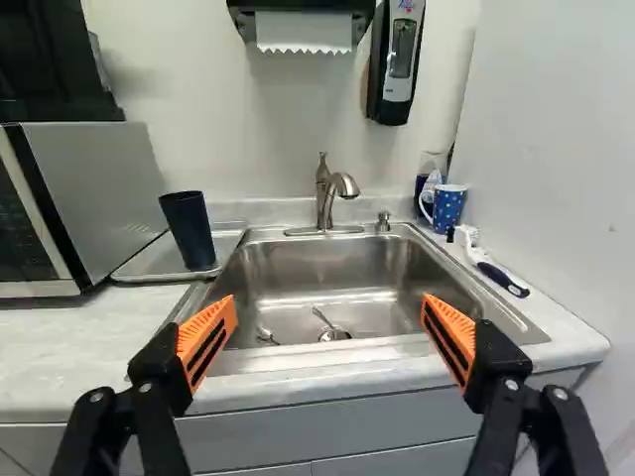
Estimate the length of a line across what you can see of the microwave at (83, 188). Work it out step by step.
Actual size: about 31.7 cm
Edges: (83, 122), (83, 292)
Size in pixels = 292 - 122 = 170 px
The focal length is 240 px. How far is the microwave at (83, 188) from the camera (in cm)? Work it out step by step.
Distance from the camera = focal length * actual size / size in pixels = 240 * 31.7 / 170 = 44.8 cm
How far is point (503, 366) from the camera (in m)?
0.11
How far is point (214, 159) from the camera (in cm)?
74.3
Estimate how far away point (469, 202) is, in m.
0.69
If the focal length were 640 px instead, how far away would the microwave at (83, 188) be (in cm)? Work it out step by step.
Distance from the camera = focal length * actual size / size in pixels = 640 * 31.7 / 170 = 119.3 cm
